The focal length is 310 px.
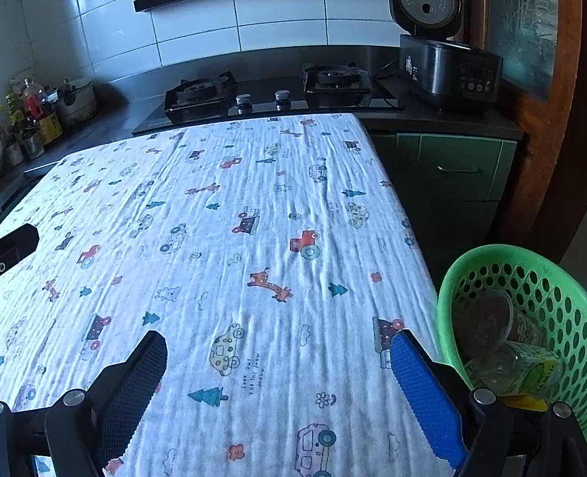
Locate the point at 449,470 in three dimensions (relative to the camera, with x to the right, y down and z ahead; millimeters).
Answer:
(114, 160, 154)

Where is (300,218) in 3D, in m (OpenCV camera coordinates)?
(0.008, -0.024, 0.377)

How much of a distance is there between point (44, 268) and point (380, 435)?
18.03 inches

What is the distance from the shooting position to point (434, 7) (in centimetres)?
73.2

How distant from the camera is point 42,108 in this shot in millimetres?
793

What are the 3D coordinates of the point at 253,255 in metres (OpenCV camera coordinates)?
(-0.042, 0.018, 0.333)

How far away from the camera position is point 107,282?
31.3 cm

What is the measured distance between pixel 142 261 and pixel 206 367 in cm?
16.8

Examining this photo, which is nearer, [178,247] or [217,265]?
[217,265]

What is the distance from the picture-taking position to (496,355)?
0.283 meters

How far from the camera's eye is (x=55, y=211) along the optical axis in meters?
0.460

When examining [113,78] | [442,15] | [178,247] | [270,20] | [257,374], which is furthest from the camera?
[113,78]

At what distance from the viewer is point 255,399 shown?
0.700ft

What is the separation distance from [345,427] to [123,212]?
41.3 centimetres

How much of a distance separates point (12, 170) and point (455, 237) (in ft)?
5.151

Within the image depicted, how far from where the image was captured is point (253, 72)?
1.061 m

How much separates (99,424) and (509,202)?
1.090 meters

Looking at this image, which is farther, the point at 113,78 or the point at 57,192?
the point at 113,78

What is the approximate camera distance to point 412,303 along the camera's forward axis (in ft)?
0.890

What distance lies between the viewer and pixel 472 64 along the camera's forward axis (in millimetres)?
612

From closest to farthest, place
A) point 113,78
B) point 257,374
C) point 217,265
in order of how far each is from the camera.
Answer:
point 257,374 < point 217,265 < point 113,78

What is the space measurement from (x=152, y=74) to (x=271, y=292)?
1163 mm

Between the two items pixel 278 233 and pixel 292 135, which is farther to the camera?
pixel 292 135
